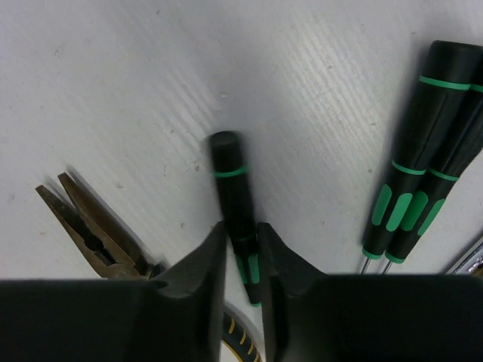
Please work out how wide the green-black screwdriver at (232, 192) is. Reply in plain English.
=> About 14 millimeters.
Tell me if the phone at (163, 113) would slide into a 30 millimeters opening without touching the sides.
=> No phone in view, so I can't say.
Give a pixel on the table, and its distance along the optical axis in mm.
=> (113, 75), 118 millimeters
